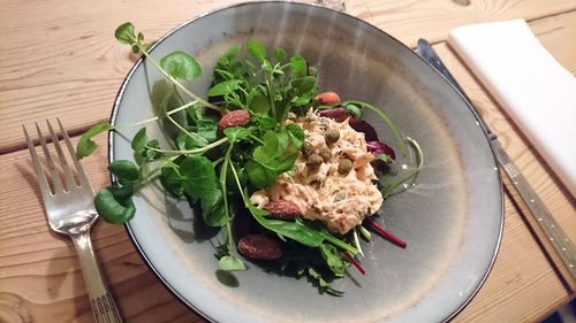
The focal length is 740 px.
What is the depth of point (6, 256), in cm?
41.7
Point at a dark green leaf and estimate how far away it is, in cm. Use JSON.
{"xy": [287, 228], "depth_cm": 41.8}
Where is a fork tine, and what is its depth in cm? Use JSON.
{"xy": [74, 156], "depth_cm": 44.4}
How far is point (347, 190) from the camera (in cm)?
45.1
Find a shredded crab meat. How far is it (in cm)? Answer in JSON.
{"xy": [327, 178], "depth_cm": 45.8}
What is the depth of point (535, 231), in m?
0.50
